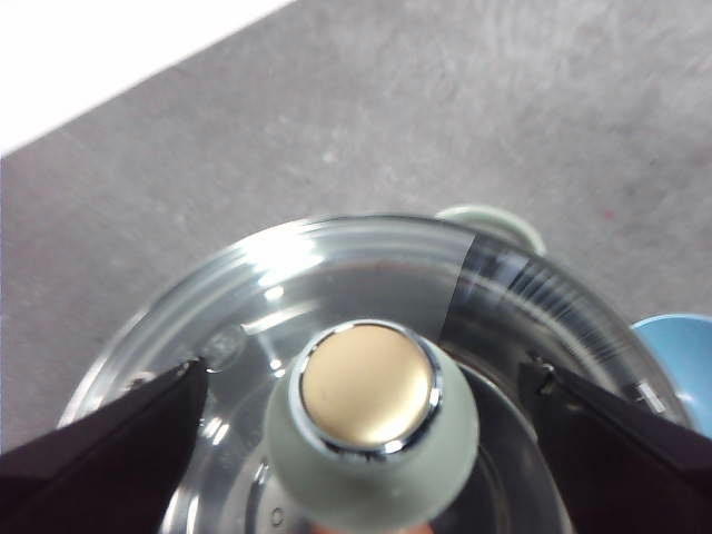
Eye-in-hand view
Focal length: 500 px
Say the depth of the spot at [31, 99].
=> ~53 centimetres
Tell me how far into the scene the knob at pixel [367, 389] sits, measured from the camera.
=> ~15 centimetres
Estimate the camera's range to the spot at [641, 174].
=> ~46 centimetres
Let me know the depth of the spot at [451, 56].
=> ~59 centimetres
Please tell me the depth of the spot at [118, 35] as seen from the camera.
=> ~56 centimetres
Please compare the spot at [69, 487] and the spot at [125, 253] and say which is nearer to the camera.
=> the spot at [69, 487]
